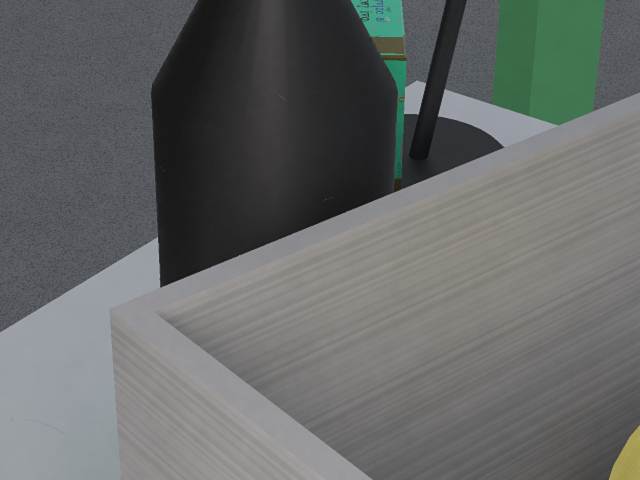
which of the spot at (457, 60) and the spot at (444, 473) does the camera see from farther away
the spot at (457, 60)

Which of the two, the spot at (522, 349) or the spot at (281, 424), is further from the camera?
the spot at (522, 349)

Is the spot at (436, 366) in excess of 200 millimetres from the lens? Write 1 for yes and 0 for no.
1

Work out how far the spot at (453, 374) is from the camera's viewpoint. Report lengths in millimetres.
569 millimetres

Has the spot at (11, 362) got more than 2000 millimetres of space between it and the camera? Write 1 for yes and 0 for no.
0

